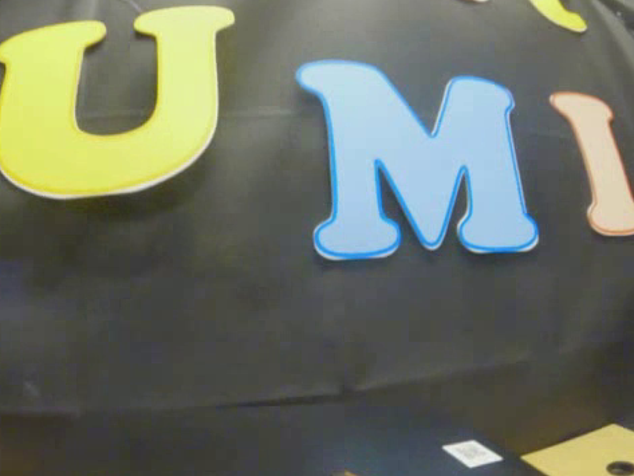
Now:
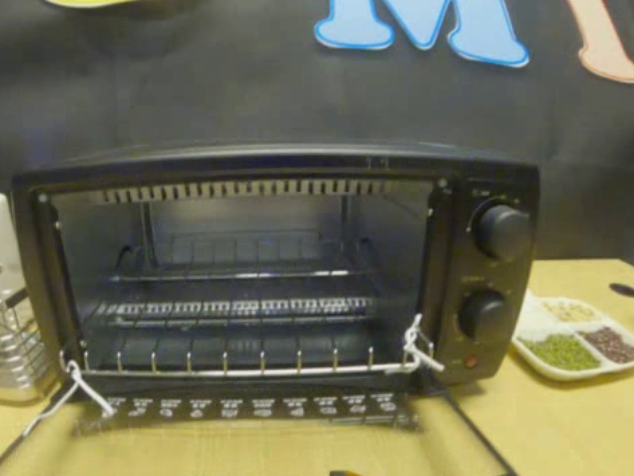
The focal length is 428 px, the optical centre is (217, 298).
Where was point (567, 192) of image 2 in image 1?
[568, 376]
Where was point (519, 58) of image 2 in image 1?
[528, 238]
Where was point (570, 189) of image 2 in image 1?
[571, 373]
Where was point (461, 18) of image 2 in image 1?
[473, 197]
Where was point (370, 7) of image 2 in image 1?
[377, 198]
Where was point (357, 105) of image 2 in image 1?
[357, 327]
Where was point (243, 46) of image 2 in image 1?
[232, 260]
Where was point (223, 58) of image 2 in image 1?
[208, 275]
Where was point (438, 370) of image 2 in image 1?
out of view
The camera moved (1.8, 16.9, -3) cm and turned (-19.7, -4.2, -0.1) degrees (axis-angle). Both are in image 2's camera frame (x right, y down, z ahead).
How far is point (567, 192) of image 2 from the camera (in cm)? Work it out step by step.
In image 1: (568, 376)
Lens distortion: too large to triangulate
Depth ~ 50.3 cm
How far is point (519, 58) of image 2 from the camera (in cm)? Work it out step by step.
In image 1: (528, 238)
Lens distortion: too large to triangulate
Depth ~ 44.1 cm
